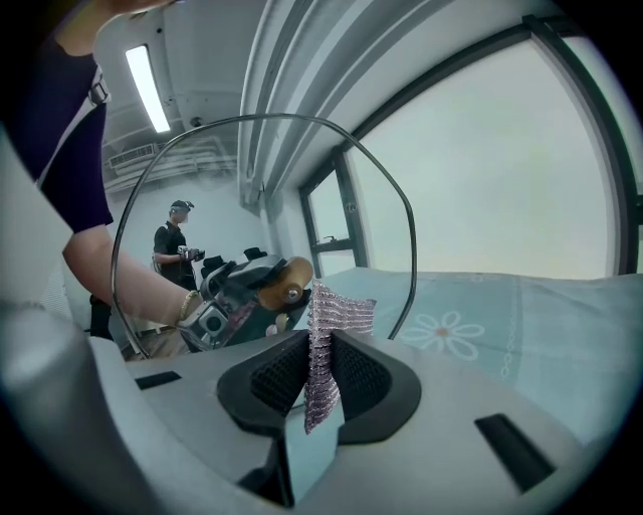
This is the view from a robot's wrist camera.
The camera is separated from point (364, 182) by 121cm.
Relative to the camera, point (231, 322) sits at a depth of 16cm.
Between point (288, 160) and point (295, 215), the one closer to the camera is point (288, 160).
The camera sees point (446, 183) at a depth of 65cm.
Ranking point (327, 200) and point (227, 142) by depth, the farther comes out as point (227, 142).
